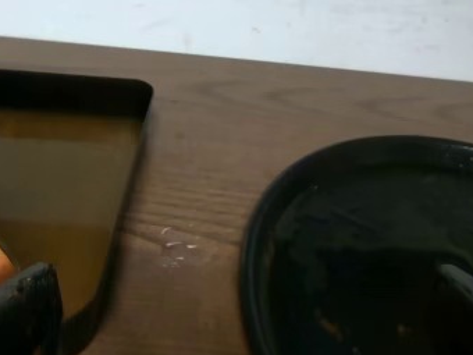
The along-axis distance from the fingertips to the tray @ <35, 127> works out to 306 millimeters.
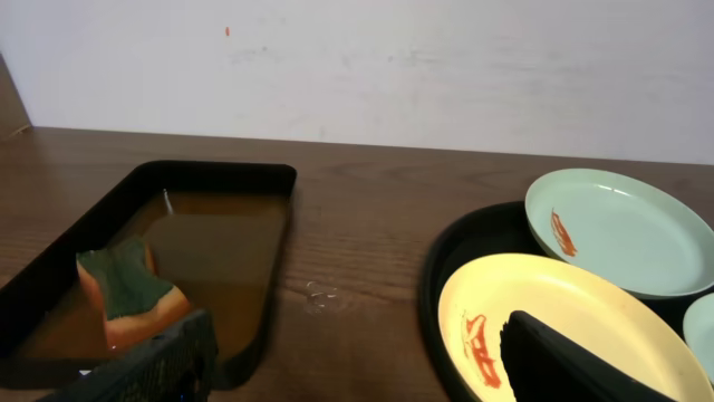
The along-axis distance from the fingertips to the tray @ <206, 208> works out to 303 millimeters.
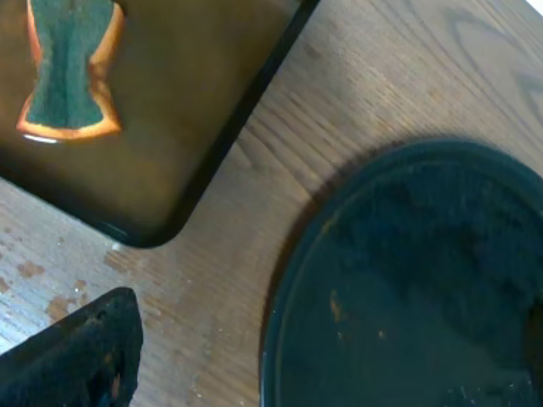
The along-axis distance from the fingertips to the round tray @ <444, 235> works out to 271 millimeters.
